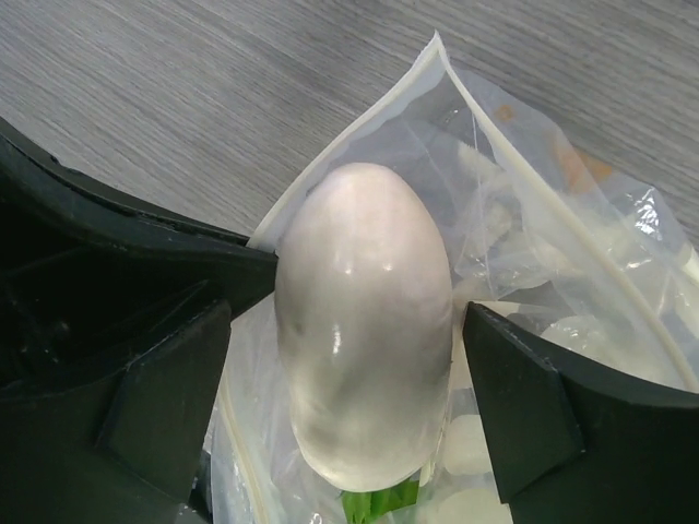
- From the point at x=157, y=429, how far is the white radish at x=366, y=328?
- approx. 5.8 centimetres
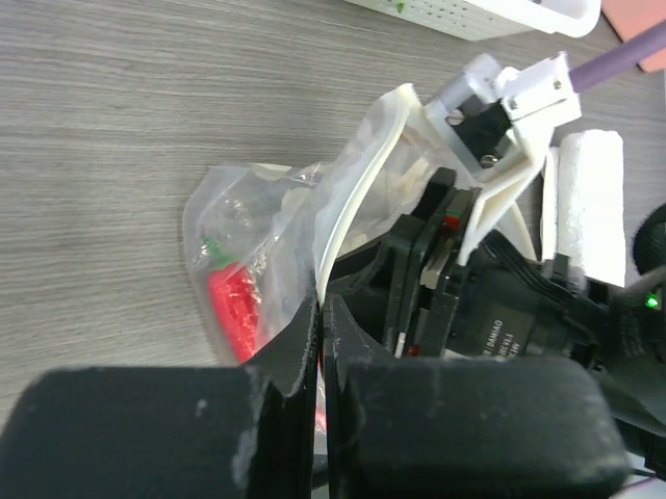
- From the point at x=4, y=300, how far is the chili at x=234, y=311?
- approx. 12.8 centimetres
